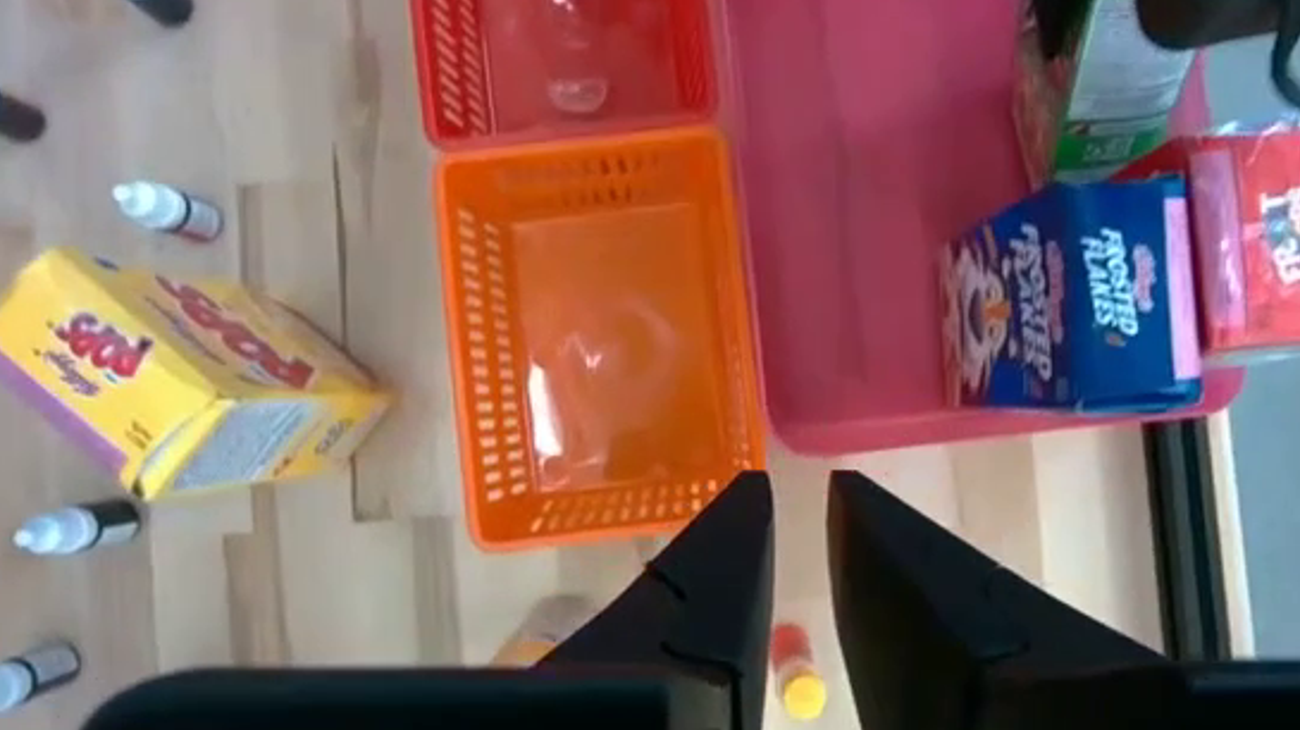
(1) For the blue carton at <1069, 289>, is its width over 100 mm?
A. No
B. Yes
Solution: A. No
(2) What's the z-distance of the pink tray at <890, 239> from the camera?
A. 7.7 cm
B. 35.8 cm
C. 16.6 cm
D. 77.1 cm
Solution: B. 35.8 cm
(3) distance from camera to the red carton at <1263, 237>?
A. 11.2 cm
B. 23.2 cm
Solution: B. 23.2 cm
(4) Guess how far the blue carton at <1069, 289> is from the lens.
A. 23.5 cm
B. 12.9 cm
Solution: A. 23.5 cm
